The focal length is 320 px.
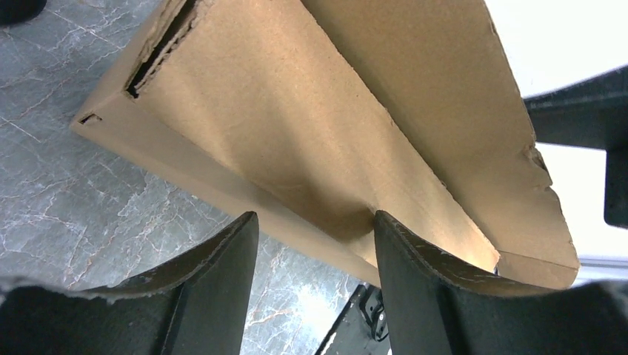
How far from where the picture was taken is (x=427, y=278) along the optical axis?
7.6 centimetres

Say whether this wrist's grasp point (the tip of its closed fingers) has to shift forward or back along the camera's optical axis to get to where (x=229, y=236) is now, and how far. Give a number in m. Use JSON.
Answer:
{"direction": "back", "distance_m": 0.041}

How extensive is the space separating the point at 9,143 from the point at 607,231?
82.6cm

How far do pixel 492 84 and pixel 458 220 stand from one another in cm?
10.8

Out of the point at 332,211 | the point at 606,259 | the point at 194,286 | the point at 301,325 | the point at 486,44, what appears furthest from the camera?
the point at 606,259

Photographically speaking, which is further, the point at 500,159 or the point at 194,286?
the point at 500,159

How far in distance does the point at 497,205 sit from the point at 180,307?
0.176 m

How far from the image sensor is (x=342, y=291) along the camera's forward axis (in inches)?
15.91

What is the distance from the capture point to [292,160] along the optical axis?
4.53 inches

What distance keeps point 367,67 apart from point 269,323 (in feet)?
0.913

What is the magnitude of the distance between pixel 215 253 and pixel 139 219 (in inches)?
7.18

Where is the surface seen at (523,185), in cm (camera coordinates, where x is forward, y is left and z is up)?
(15.6, -10.1, -0.3)

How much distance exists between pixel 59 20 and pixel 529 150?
296 mm

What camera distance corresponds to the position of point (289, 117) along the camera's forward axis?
111 mm

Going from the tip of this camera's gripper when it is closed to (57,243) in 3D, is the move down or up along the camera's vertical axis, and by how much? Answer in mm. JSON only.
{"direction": "down", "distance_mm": 24}

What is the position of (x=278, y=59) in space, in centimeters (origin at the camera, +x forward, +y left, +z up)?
(10.4, 1.3, 3.9)

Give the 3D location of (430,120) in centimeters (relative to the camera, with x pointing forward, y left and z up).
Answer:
(14.0, -4.9, 2.5)

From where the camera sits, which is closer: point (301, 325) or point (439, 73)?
point (439, 73)

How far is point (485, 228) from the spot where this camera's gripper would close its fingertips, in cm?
13.3

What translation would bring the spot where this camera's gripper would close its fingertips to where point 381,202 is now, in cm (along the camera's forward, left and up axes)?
(0.0, -3.1, 0.7)

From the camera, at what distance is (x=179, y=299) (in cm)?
6.4

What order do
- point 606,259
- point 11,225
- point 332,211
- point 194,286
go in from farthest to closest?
point 606,259 → point 11,225 → point 332,211 → point 194,286

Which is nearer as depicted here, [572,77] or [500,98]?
[500,98]

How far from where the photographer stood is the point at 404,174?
157 millimetres

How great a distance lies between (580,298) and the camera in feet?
0.118

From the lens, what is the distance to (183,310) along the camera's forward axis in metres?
0.066

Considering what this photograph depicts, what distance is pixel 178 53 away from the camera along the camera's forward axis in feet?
0.280
